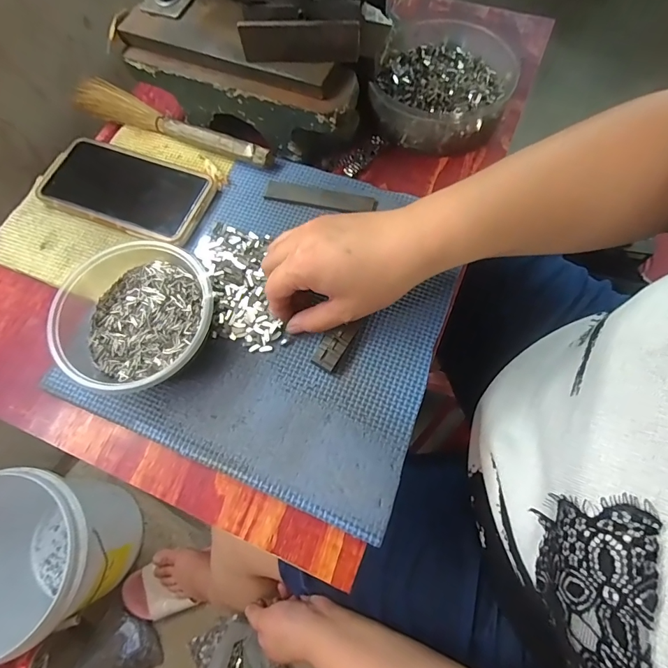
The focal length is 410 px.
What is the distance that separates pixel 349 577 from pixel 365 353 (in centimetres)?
15.3

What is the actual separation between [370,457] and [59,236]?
33.8 centimetres

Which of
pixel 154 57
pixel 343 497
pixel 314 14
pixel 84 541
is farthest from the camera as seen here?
pixel 84 541

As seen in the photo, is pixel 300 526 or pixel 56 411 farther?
pixel 56 411

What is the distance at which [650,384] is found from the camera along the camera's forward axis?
18.9cm

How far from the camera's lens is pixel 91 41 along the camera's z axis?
50.4 cm

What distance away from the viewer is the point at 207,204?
1.211 feet

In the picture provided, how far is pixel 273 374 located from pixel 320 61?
0.821ft

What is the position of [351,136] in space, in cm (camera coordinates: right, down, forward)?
(1.7, -19.1, 39.3)

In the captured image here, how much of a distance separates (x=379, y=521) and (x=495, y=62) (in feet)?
1.454

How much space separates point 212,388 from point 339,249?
0.147 metres

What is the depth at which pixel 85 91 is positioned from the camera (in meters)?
0.422

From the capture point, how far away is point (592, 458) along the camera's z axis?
20.3 cm

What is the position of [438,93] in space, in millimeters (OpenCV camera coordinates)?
(98, -225, 380)

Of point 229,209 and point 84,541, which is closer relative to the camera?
point 229,209

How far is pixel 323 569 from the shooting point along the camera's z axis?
0.272 metres

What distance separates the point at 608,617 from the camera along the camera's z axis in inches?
6.56

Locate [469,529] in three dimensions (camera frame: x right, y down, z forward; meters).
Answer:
(0.129, 0.187, 0.389)

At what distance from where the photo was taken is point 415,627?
1.228 feet

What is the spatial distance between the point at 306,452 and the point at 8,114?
0.534m

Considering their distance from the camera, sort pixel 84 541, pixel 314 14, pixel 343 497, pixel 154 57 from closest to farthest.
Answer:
pixel 343 497 < pixel 314 14 < pixel 154 57 < pixel 84 541

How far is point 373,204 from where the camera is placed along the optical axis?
361 millimetres

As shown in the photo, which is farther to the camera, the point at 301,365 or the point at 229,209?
the point at 229,209
